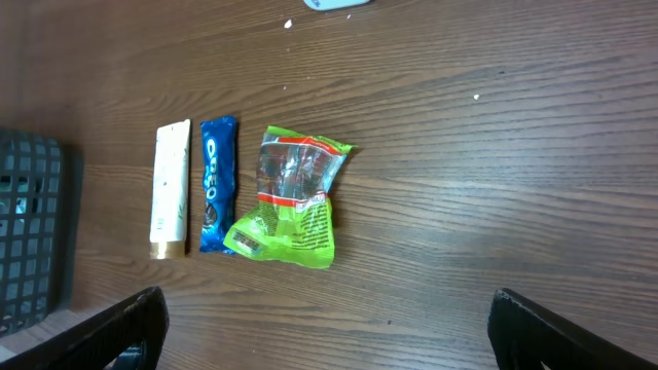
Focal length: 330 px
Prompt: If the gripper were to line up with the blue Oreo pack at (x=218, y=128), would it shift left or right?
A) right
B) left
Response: B)

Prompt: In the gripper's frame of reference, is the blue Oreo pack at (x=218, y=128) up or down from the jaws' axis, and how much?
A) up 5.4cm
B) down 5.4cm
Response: B)

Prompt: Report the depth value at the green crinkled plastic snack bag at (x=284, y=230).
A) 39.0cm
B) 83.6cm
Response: A)

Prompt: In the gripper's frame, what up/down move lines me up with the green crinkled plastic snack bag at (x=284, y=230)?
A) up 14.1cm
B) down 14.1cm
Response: B)

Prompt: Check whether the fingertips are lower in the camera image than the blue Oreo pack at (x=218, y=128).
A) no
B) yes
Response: B)

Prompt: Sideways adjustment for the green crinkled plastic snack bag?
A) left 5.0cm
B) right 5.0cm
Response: A)

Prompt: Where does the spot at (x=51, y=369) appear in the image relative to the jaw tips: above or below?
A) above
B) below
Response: B)

